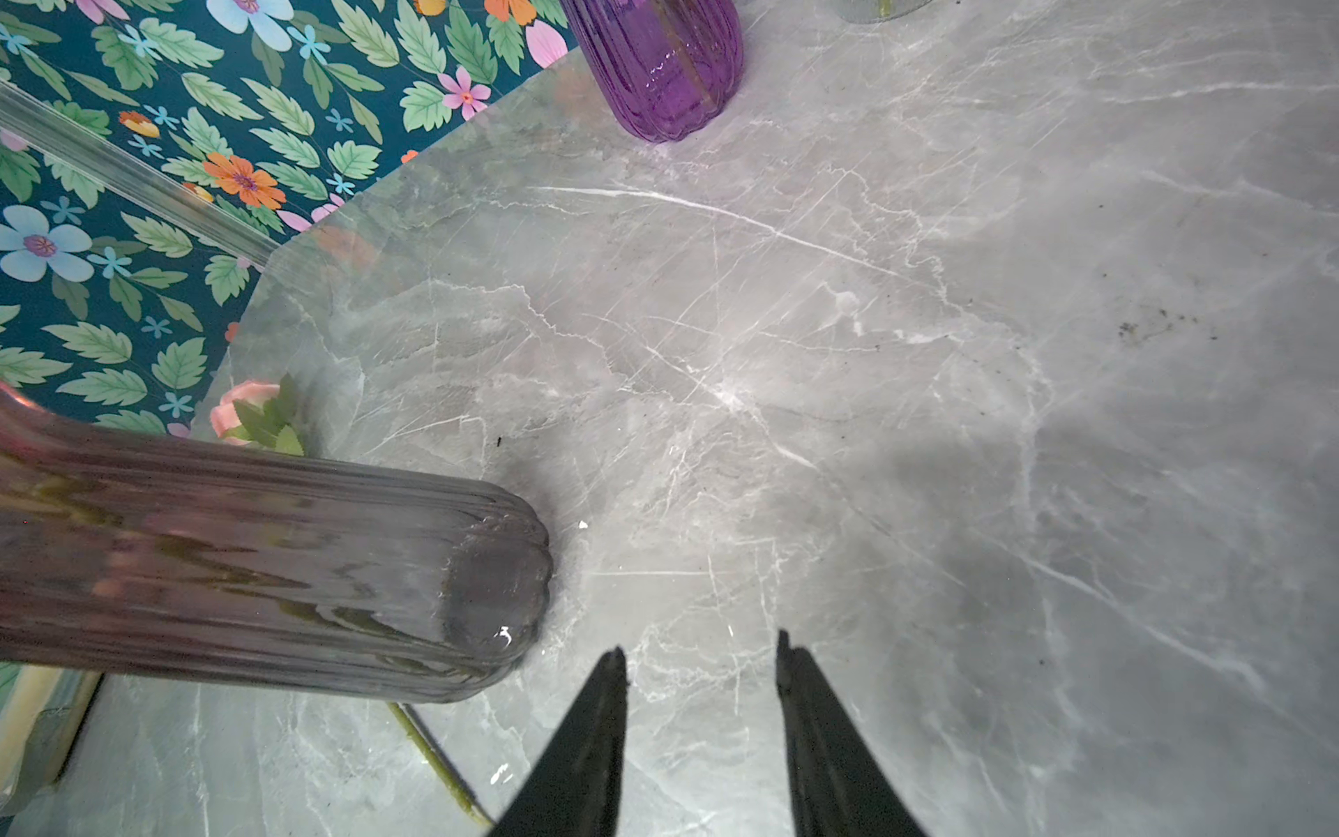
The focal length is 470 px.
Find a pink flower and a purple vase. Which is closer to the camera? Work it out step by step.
Pink flower: at (462, 97), depth ≈ 56.8 cm
Purple vase: at (662, 50), depth ≈ 30.9 cm
Compare the depths: 30.9 < 56.8
Answer: purple vase
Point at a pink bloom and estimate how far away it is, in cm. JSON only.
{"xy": [258, 390], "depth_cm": 45.0}
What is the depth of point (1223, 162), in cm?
18.2
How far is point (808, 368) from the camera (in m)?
0.231
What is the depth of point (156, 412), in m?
0.635
